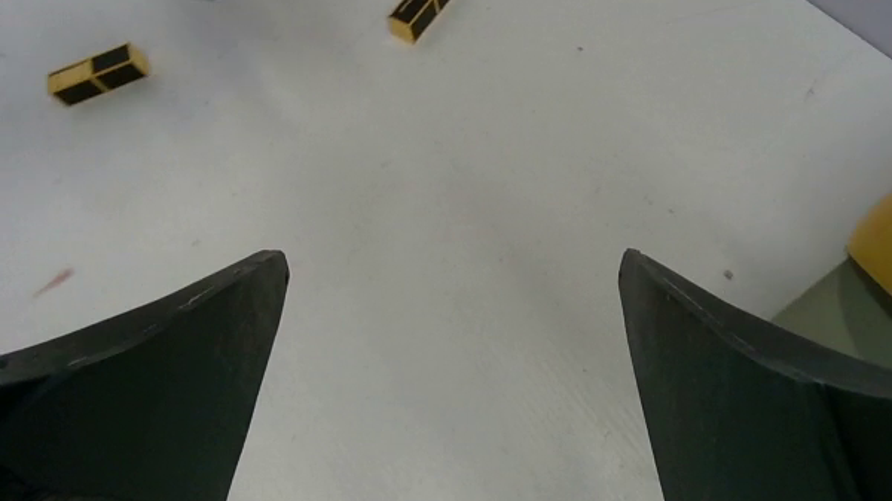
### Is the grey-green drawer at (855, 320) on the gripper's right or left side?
right

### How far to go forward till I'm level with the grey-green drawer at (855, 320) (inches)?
2.3

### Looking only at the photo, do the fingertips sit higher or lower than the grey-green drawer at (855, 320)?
higher

